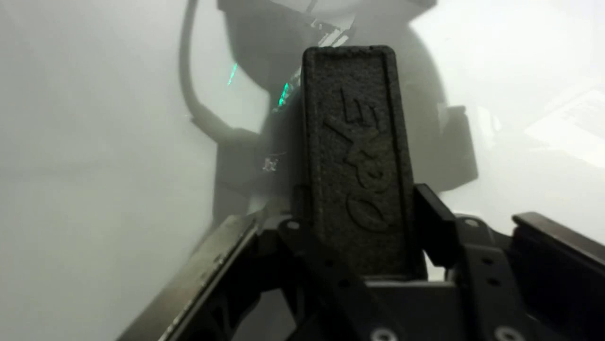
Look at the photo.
> From the camera, how far is the dark block-shaped eraser @ 356,142?
Approximately 158mm.
> From this vantage point, how far off is the spot at 335,189?
Approximately 151mm.
> what is distance of the spot at 393,92 to the camera
Approximately 167mm.
> How much farther off is the spot at 407,217 than the spot at 425,295?
Approximately 56mm.
> In this picture, how far from the camera is the spot at 366,118?
Approximately 163mm.
